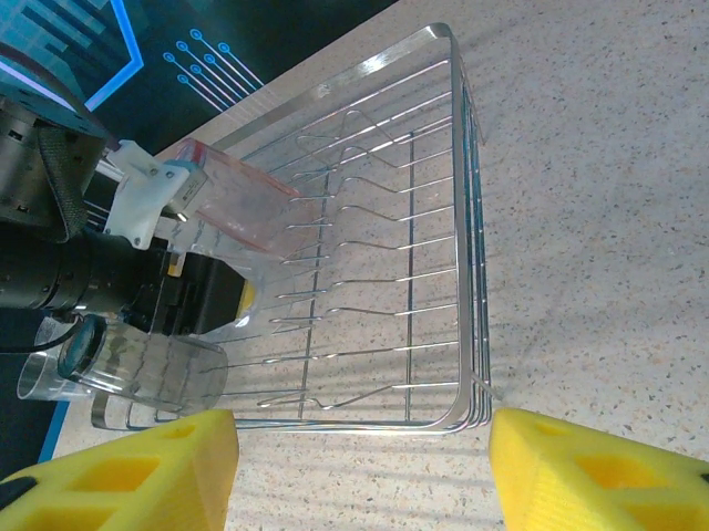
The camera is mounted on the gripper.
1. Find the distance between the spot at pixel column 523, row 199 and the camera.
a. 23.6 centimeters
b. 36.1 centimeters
b.
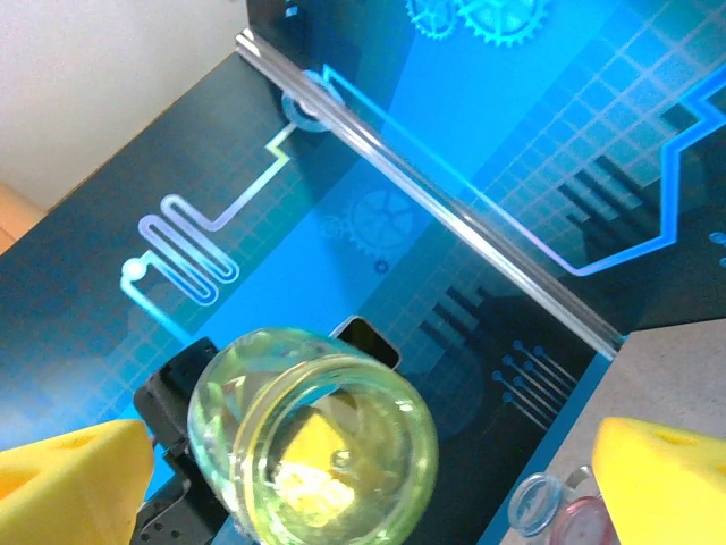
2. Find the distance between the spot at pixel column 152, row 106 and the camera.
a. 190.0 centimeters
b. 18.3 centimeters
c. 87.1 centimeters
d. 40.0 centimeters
a.
